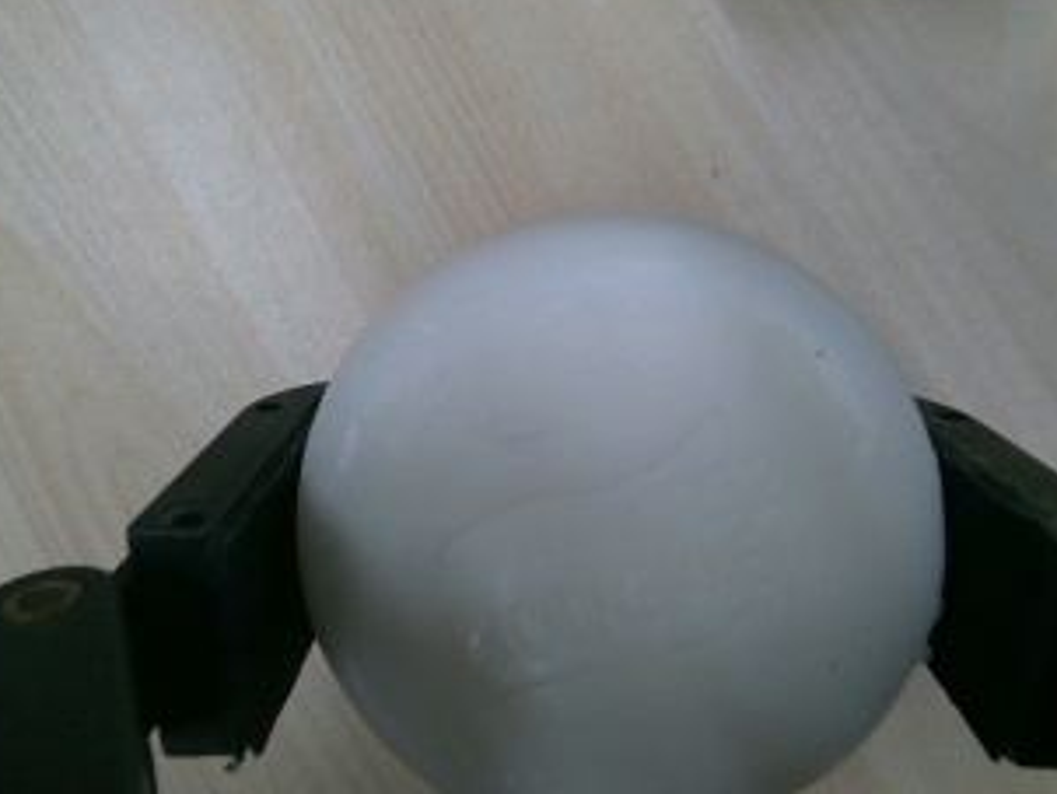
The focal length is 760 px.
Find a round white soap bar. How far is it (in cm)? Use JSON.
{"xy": [621, 522], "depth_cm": 6.8}
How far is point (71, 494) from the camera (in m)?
0.140
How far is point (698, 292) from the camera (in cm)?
7.0
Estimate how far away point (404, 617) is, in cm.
7.1
